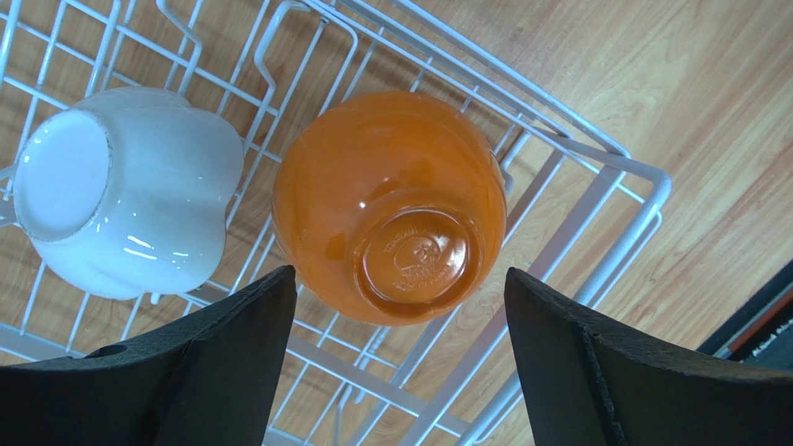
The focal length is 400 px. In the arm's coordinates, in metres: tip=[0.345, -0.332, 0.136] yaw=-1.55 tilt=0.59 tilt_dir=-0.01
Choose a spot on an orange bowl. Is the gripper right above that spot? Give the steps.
Orange bowl: pixel (389, 206)
Going straight down, the gripper lands at: (399, 265)
Offset right in the picture ≈ -0.004 m
Offset up in the picture ≈ 0.024 m
Picture right, in the arm's axes = (cos(yaw), sin(yaw)) = (cos(-1.55), sin(-1.55)) = (0.021, -1.000)
Picture up, in the arm's axes = (-sin(yaw), cos(yaw)) = (1.000, 0.021)
Move = offset right × picture right + offset up × picture up = -0.004 × (0.021, -1.000) + 0.024 × (1.000, 0.021) = (0.024, 0.005) m
Goal = tip + move = (0.345, -0.332) + (0.024, 0.005) = (0.369, -0.327) m
Distance to move = √(0.024² + 0.005²) = 0.025 m
Lined up (within 0.02 m)? 0.025 ≥ 0.02, so no
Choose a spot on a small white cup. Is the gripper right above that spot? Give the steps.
Small white cup: pixel (127, 168)
Going straight down, the gripper lands at: (399, 265)
Offset right in the picture ≈ -0.099 m
Offset up in the picture ≈ 0.038 m
Picture right, in the arm's axes = (cos(yaw), sin(yaw)) = (cos(-1.55), sin(-1.55)) = (0.021, -1.000)
Picture up, in the arm's axes = (-sin(yaw), cos(yaw)) = (1.000, 0.021)
Move = offset right × picture right + offset up × picture up = -0.099 × (0.021, -1.000) + 0.038 × (1.000, 0.021) = (0.036, 0.100) m
Goal = tip + move = (0.345, -0.332) + (0.036, 0.100) = (0.381, -0.232) m
Distance to move = √(0.036² + 0.100²) = 0.106 m
Lined up (within 0.02 m)? 0.106 ≥ 0.02, so no
